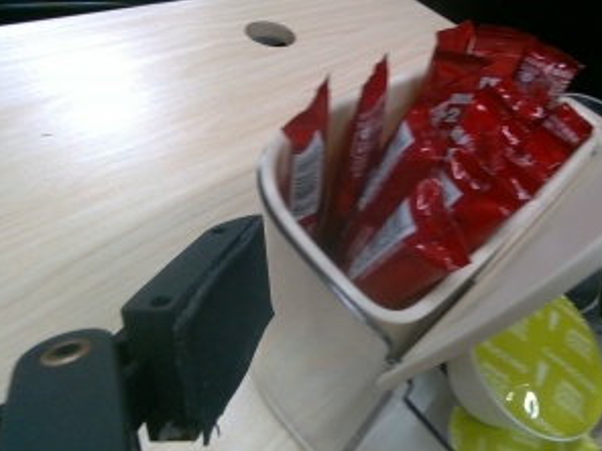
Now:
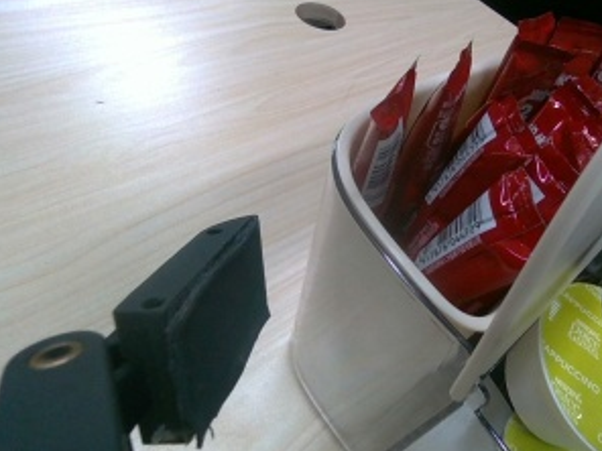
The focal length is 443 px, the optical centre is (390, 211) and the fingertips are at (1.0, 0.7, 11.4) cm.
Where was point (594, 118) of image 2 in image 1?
[511, 118]
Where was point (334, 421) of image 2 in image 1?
[299, 429]
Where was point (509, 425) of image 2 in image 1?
[455, 412]
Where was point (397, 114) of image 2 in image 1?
[311, 129]
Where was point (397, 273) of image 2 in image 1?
[328, 283]
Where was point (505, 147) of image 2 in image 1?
[421, 151]
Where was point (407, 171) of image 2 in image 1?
[339, 180]
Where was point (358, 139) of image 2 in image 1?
[280, 154]
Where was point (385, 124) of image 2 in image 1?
[299, 139]
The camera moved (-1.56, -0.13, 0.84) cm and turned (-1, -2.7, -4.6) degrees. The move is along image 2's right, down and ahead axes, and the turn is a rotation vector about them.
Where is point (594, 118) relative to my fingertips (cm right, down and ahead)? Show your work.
In image 1: (511, 118)
Lens distortion: small
Without the rotation = (511, 118) rotated by (1, 2.7, 4.6) degrees = (542, 120)
Shift in x = 542 - 594 = -52 px
Pixels from centre = 542 - 390 = 152 px
Depth = (focal length * move right - pixels from centre * move ahead) / shift = (443 * (-1.56) - 152 * 0.84) / (-52) = (-691.08 - 127.68) / (-52) = -818.76 / (-52) = 15.7 cm
Right of the camera = (x - centre x) * depth / focal length = (594 - 390) * 15.7 / 443 = 7.2 cm
Down from the camera = (y - centre y) * depth / focal length = (118 - 211) * 15.7 / 443 = -3.3 cm
Offset = (right, down, depth) - fingertips = (7.2, -3.3, 15.7) - (1.0, 0.7, 11.4) = (6.2, -4.0, 4.3) cm
Between the fingers? no
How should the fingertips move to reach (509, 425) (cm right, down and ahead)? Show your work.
In image 1: (455, 412)
Lens distortion: small
Without the rotation = (455, 412) rotated by (1, 2.7, 4.6) degrees = (460, 410)
Shift in x = 460 - 509 = -49 px
Pixels from centre = 460 - 390 = 70 px
Depth = (focal length * move right - pixels from centre * move ahead) / shift = (443 * (-1.56) - 70 * 0.84) / (-49) = (-691.08 - 58.8) / (-49) = -749.88 / (-49) = 15.3 cm
Right of the camera = (x - centre x) * depth / focal length = (509 - 390) * 15.3 / 443 = 4.1 cm
Down from the camera = (y - centre y) * depth / focal length = (425 - 211) * 15.3 / 443 = 7.4 cm
Offset = (right, down, depth) - fingertips = (4.1, 7.4, 15.3) - (1.0, 0.7, 11.4) = (3.1, 6.7, 3.9) cm
Between the fingers? no
